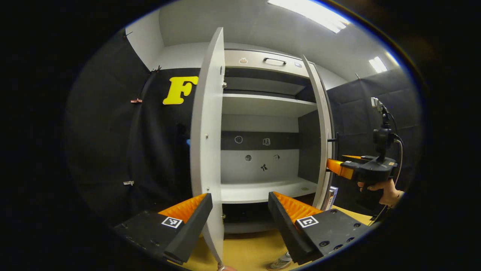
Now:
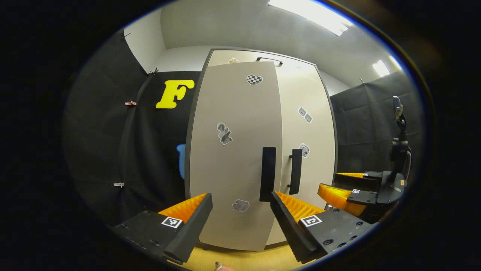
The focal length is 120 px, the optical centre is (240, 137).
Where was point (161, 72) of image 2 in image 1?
[164, 69]
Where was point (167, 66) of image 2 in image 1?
[168, 63]
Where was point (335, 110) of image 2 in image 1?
[331, 103]
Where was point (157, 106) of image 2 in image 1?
[164, 102]
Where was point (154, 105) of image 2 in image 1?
[161, 102]
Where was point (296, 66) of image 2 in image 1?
[298, 65]
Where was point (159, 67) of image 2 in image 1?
[161, 65]
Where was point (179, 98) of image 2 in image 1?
[185, 93]
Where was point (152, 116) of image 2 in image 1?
[158, 113]
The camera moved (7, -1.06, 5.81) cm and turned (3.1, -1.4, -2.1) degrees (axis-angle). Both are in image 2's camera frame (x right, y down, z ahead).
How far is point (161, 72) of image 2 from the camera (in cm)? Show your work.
Same point in image 1: (164, 69)
Lens distortion: too large to triangulate
Estimated depth: about 76.5 cm
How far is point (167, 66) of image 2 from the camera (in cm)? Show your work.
Same point in image 1: (168, 63)
Lens distortion: too large to triangulate
Estimated depth: about 80.1 cm
